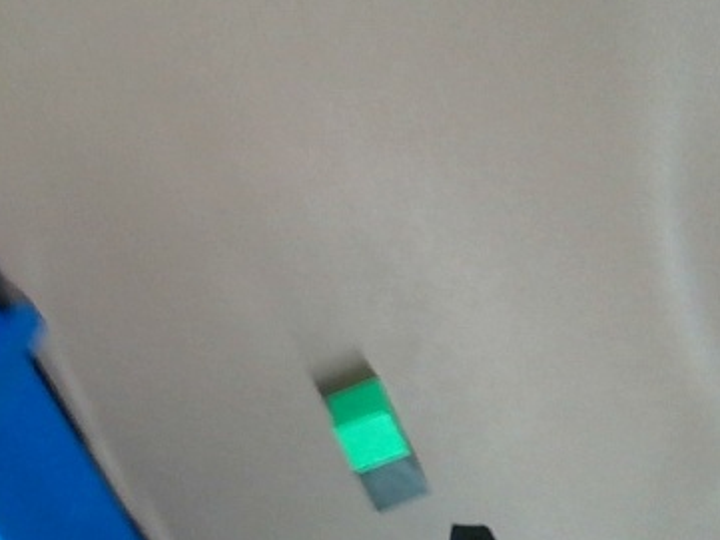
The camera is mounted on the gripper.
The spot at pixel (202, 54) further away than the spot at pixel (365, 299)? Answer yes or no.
No
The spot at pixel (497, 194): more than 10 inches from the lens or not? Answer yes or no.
Yes
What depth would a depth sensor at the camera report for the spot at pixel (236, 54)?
Roughly 15.4 inches.
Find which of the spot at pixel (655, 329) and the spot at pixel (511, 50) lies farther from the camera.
That's the spot at pixel (655, 329).
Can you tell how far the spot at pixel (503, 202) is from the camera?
Its depth is about 17.2 inches.
